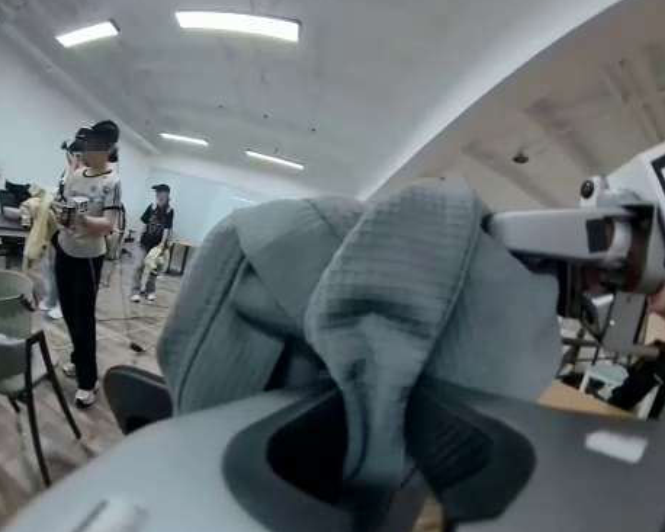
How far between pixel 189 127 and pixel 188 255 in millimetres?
3450

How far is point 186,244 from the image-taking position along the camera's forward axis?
16.725ft

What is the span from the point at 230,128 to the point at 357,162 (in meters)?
3.296

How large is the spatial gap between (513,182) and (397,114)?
2798 millimetres

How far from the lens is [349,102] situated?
3122 millimetres

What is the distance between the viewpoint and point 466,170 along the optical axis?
148.57 inches

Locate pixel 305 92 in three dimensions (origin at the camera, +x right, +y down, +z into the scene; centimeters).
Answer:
(-54.2, -286.0, 313.3)

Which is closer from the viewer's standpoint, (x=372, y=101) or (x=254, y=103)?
(x=372, y=101)

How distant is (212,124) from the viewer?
4754 mm

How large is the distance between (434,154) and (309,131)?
3.721 m

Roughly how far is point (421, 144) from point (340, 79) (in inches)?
86.93

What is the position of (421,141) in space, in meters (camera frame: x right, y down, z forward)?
(0.667, -0.986, 1.487)

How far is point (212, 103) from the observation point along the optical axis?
3.879 metres

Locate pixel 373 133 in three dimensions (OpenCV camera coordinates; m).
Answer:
(0.715, -2.549, 3.764)

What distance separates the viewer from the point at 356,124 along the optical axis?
366.3 centimetres

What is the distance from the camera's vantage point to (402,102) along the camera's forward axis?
274.1 centimetres

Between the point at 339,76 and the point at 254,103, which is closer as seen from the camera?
the point at 339,76

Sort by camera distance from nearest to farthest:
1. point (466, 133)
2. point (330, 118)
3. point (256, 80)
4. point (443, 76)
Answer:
point (466, 133), point (443, 76), point (256, 80), point (330, 118)

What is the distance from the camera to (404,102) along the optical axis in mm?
2719

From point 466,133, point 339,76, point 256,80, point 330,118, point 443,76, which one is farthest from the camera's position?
point 330,118

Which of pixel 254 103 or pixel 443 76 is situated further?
pixel 254 103

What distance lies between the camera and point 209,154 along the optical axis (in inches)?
204.65

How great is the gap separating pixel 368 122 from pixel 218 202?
4017 millimetres
